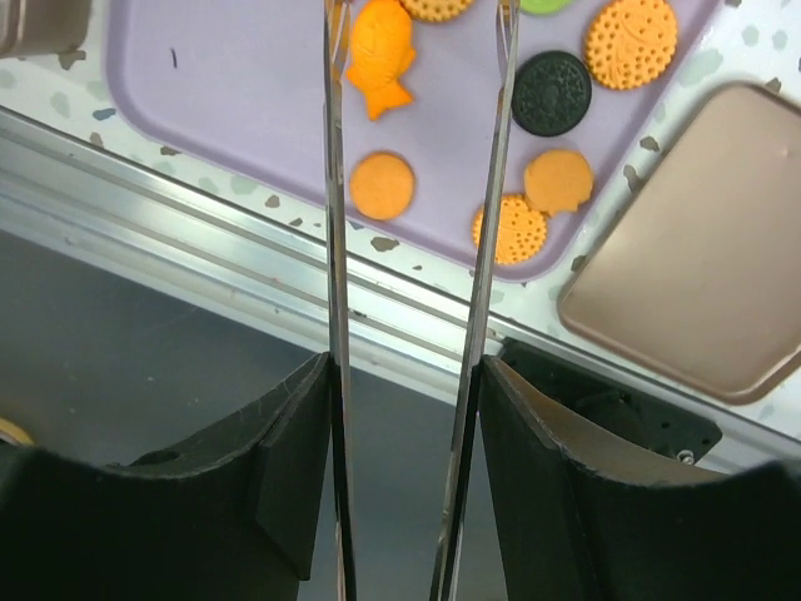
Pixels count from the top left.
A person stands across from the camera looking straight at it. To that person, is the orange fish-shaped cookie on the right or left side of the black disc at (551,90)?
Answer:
right
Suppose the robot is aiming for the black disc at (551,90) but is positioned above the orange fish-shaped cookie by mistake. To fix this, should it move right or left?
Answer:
right
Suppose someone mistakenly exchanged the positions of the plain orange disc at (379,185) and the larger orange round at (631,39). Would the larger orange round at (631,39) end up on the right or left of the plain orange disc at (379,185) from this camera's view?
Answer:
left
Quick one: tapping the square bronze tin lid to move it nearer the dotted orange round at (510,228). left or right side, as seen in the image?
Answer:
right
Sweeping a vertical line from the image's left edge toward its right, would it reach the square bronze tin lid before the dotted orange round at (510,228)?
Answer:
no
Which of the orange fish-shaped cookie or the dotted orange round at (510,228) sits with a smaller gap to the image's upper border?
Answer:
the orange fish-shaped cookie
